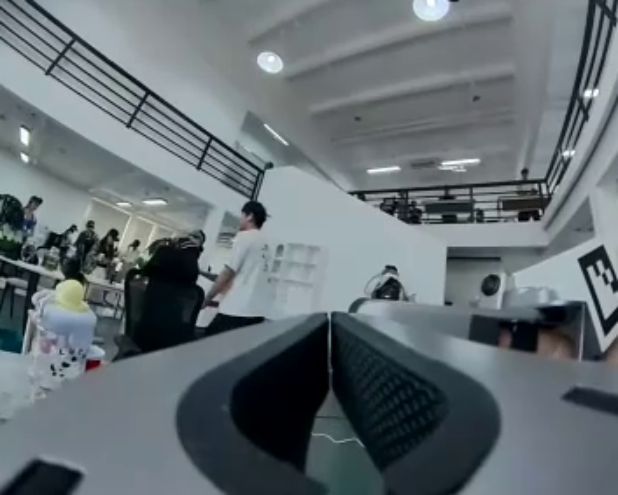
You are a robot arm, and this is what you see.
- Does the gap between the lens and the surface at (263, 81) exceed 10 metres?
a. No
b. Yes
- a
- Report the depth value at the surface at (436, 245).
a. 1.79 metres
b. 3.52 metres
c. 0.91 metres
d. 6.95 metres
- b
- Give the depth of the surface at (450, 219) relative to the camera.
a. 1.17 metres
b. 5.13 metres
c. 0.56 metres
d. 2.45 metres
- b
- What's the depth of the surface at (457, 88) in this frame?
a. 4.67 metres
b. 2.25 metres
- a
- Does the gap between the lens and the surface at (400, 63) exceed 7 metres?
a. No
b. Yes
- a
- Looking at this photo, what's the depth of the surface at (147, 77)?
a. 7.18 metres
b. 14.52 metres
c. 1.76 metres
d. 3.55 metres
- d
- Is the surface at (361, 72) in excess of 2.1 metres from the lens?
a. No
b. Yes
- b
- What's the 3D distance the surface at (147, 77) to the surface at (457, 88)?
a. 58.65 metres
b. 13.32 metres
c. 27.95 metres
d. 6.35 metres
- d
